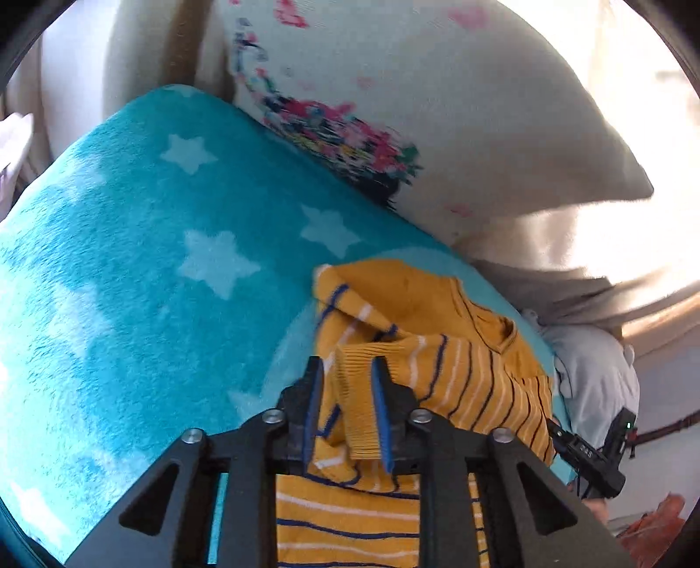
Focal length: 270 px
Operator: Give me the range from the camera to the turquoise star-printed blanket at (131, 262). Roughly is fine.
Robot: It's 15 cm away.
Operator: How far into the scene is the spot at (387, 522), counting from the camera? Roughly is fine.
Robot: 16 cm, roughly.
Operator: distance camera the spot at (344, 479)
Roughly is fine.
Robot: About 15 cm.
Operator: Can you tell if the spot at (418, 412) is more than 18 cm away from the camera? Yes or no?
Robot: No.
